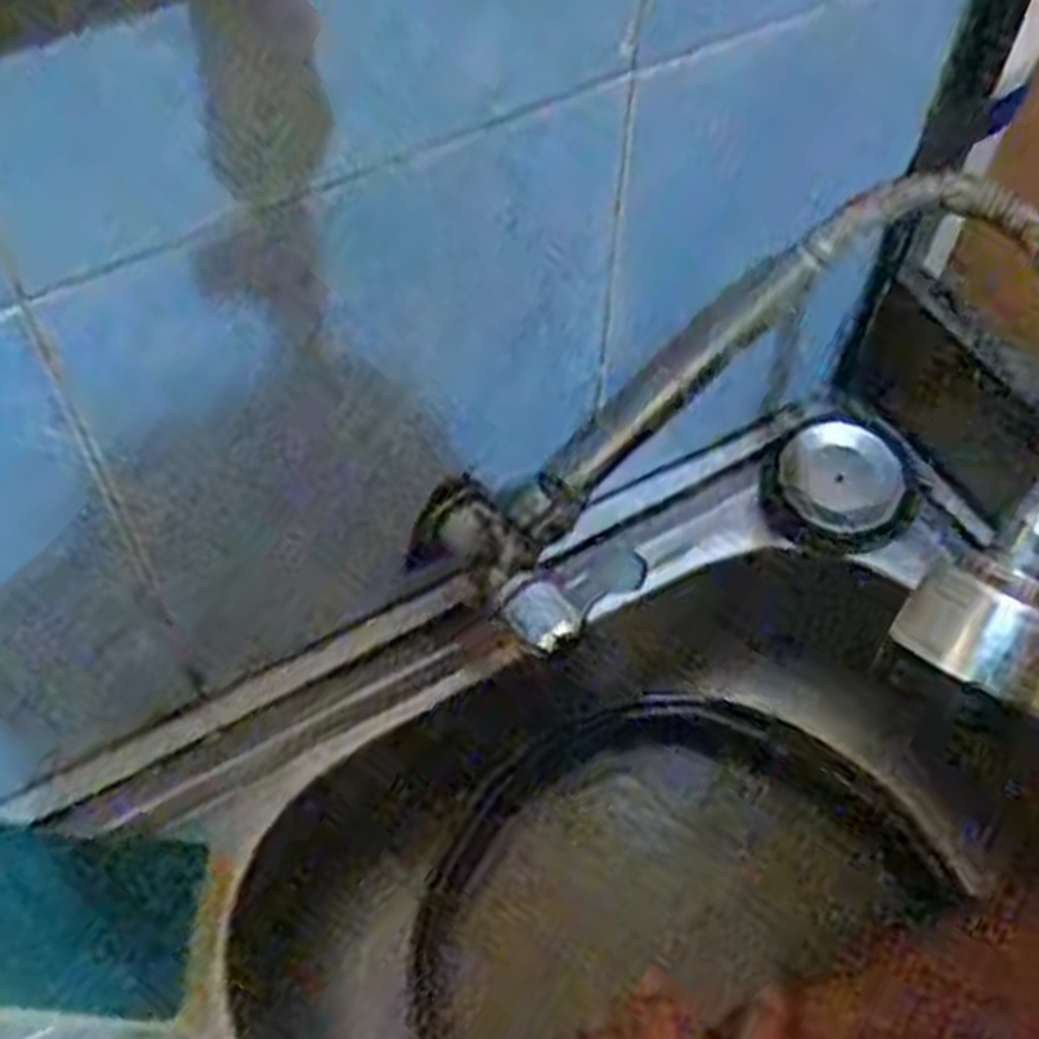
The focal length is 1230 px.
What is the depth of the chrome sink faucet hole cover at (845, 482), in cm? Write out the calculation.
Endpoints: (760, 489), (911, 490)
Actual size ≈ 7.8 cm
Size in the image = sqrt((911 - 760)^2 + (490 - 489)^2) = 151 px
Depth = focal length * actual size / size in the image = 1230 * 7.8 / 151 = 63.5 cm
